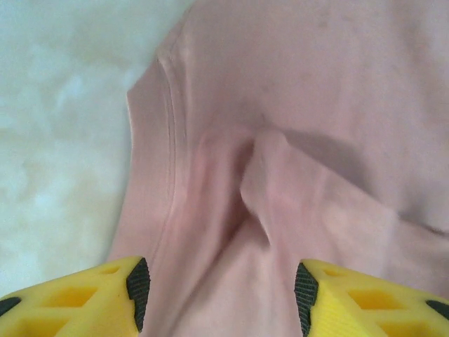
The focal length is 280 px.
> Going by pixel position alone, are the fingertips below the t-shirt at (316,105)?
Yes.
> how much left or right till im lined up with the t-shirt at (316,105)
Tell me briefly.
5.3 cm right or so.
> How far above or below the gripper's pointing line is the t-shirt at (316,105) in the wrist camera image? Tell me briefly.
Approximately 3.7 cm up.
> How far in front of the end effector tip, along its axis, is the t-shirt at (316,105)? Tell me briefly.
About 8.8 cm along the axis.
